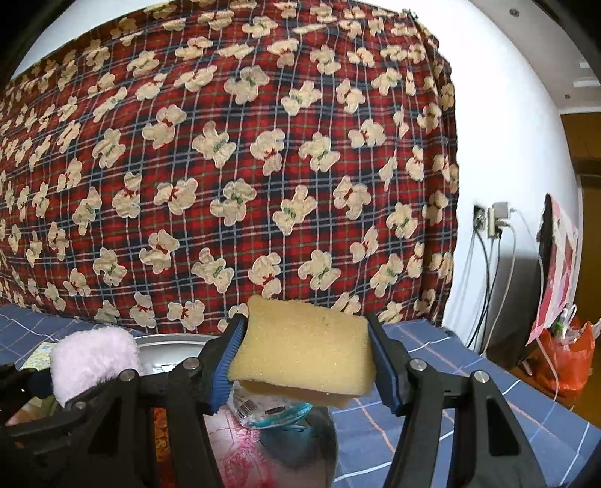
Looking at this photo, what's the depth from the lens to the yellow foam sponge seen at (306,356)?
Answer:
approximately 9.1 centimeters
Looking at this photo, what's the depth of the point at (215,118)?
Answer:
approximately 30.9 centimeters
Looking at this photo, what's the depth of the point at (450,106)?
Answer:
approximately 38.1 centimeters
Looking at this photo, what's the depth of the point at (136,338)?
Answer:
approximately 22.0 centimeters
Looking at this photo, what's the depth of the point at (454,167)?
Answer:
approximately 42.4 centimeters
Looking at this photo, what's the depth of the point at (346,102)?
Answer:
approximately 37.5 centimeters
